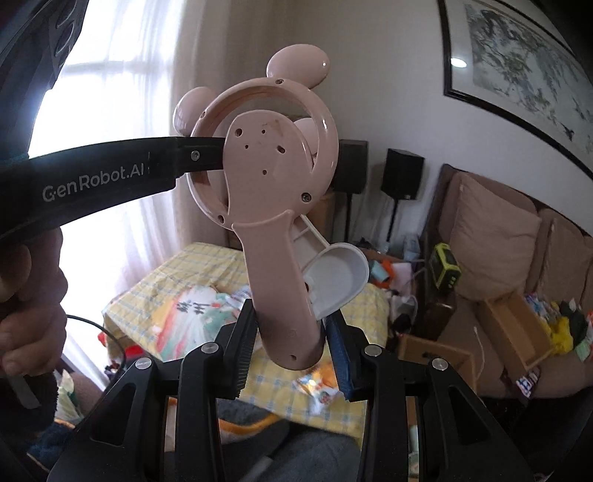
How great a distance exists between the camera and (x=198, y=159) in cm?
9.2

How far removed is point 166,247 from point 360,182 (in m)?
0.812

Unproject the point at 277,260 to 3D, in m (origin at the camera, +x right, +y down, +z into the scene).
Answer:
(-0.006, 0.006, 0.100)

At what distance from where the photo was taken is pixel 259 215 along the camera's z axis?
10.1 cm

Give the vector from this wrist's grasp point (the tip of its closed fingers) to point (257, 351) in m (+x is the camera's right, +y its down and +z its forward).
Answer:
(-0.062, 0.156, 0.249)

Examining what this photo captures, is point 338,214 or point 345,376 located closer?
point 345,376

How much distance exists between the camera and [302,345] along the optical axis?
10.4 cm

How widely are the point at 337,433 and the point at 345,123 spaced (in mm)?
1261

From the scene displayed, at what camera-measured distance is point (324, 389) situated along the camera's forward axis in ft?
0.931

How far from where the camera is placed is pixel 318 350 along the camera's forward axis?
105mm

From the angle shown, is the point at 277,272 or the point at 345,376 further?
the point at 277,272

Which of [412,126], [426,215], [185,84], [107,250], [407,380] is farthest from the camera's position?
[426,215]

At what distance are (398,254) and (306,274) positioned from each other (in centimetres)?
131.0

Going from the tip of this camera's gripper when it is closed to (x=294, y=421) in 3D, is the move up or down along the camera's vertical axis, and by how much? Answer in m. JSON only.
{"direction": "down", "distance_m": 0.223}

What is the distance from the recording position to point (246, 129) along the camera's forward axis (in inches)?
3.81

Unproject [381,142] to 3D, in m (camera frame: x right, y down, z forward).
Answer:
(0.474, -0.542, 1.044)

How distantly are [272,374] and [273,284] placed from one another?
30.9 cm

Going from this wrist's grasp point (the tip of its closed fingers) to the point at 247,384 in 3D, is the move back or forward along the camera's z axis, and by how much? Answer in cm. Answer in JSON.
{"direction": "forward", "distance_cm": 18.3}

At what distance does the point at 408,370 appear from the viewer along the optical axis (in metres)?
0.066

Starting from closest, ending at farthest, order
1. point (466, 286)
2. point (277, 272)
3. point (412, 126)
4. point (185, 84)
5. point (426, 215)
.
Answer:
point (277, 272), point (185, 84), point (466, 286), point (412, 126), point (426, 215)

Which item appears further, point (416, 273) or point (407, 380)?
point (416, 273)

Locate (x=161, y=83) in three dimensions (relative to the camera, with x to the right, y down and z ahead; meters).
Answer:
(-0.375, -0.469, 0.452)

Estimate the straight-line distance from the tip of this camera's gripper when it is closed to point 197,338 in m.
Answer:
0.329

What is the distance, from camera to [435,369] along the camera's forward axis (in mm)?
60

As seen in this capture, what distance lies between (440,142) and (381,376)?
4.159ft

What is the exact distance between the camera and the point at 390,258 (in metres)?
0.940

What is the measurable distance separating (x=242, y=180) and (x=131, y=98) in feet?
2.167
